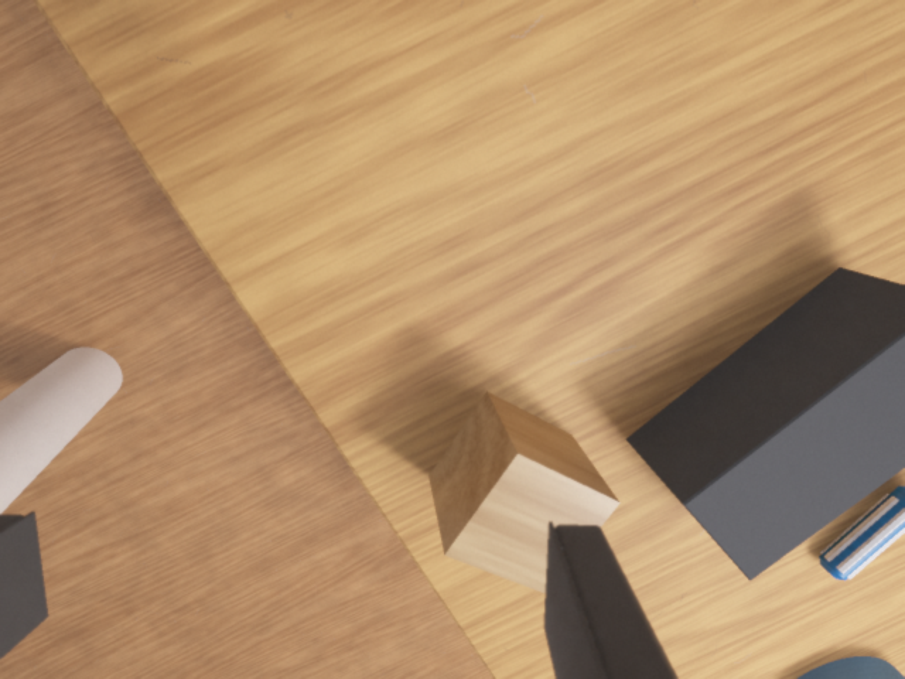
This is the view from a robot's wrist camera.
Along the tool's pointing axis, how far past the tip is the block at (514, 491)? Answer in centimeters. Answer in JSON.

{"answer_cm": 9.1}

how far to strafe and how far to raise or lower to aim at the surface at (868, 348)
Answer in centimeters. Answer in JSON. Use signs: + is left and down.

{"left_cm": -18.6, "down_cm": -2.1}

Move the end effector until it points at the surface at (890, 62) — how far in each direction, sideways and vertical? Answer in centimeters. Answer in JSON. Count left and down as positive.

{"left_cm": -20.0, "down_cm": -13.1}

